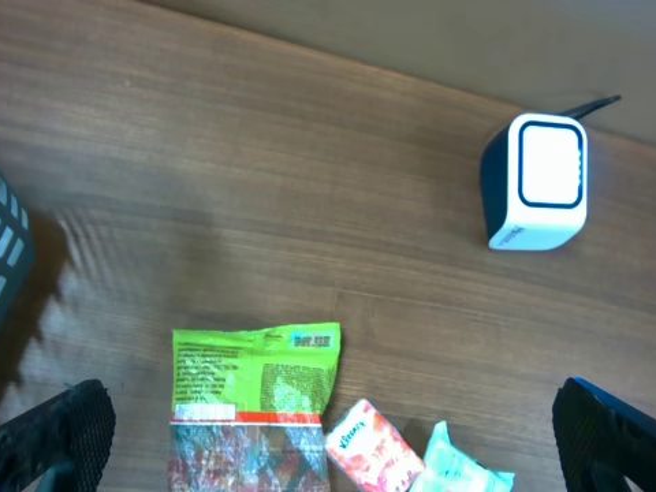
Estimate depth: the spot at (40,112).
Approx. 44.0cm.
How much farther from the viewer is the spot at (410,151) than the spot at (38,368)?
Approx. 13.6cm.
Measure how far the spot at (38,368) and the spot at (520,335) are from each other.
Approx. 44.0cm.
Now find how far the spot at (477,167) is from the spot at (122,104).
Approx. 39.1cm.
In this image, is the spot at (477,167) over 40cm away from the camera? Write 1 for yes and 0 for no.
1
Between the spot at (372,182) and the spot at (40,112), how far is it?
Approx. 34.0cm.
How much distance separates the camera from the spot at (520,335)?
Approx. 44.6cm.
